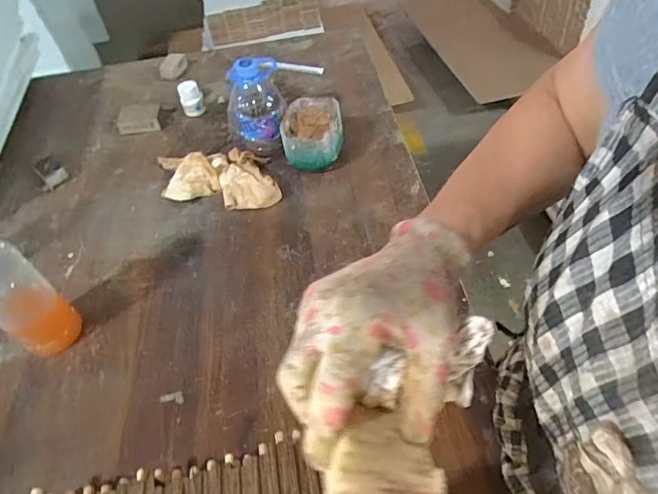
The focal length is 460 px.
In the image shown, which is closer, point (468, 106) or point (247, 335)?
point (247, 335)

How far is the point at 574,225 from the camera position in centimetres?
25.7

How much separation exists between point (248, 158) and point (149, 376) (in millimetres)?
332

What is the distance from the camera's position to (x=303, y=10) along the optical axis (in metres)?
1.76

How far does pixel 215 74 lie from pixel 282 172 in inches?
12.43

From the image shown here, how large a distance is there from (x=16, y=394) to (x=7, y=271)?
0.433 ft

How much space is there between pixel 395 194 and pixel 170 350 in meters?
0.34

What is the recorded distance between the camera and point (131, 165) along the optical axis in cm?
73.3

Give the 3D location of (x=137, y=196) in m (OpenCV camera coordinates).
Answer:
(-0.280, -0.073, 0.692)

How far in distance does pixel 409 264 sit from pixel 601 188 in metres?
0.11

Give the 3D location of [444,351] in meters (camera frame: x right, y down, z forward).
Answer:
(0.060, 0.054, 0.237)

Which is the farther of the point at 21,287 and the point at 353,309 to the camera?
the point at 21,287

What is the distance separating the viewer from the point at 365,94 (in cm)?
79.9

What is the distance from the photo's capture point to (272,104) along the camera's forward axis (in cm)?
69.1

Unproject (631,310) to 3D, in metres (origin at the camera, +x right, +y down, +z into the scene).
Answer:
(0.133, 0.028, 0.197)

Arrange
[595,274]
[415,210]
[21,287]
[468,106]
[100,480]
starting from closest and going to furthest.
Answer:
[595,274] < [100,480] < [21,287] < [415,210] < [468,106]

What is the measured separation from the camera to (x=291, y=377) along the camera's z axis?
0.23m

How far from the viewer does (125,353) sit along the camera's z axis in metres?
0.51

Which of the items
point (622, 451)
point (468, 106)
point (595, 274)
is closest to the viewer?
point (622, 451)

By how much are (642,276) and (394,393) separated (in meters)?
0.13

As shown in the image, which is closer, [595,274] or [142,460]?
[595,274]

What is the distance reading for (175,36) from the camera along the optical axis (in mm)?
2420

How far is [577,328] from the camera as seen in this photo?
9.02 inches
